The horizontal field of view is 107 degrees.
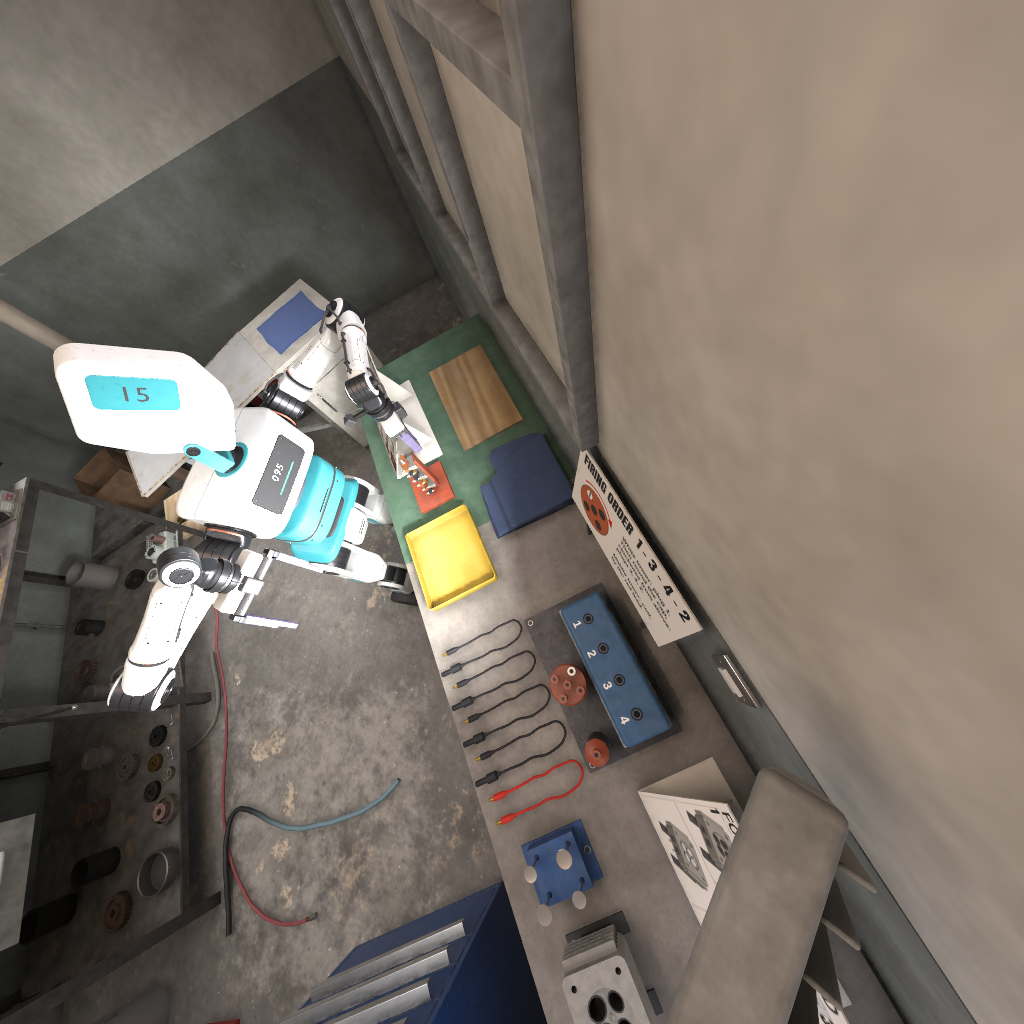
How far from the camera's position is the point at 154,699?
0.754 meters

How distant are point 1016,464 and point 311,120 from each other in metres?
3.254

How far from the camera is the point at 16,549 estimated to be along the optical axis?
5.693 ft

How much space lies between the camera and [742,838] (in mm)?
253

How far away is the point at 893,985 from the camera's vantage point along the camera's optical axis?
651 millimetres

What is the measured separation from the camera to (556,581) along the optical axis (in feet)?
3.640

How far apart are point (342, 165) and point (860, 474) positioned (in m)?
3.260

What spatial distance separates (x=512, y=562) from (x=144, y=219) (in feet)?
9.937

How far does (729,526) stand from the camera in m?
0.398

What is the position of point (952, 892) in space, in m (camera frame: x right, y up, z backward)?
(0.397, -0.343, -0.336)

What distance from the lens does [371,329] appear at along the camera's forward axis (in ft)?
10.061

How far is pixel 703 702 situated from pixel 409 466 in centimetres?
102.8

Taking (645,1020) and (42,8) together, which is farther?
(42,8)

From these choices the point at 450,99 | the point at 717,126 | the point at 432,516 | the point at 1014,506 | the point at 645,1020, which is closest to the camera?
the point at 1014,506

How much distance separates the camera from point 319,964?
1.624m

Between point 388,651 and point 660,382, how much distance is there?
2.068 m

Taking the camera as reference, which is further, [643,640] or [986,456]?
[643,640]

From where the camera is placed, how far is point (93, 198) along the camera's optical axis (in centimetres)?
204.5

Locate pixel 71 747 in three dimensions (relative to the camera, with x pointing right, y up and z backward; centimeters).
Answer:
(-249.4, -133.4, -211.2)

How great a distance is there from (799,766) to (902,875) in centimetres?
14.4

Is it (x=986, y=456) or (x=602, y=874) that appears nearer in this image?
(x=986, y=456)

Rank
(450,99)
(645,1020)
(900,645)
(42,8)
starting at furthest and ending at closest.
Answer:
1. (42,8)
2. (645,1020)
3. (450,99)
4. (900,645)

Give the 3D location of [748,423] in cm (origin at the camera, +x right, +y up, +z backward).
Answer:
(18.2, 6.8, -28.6)
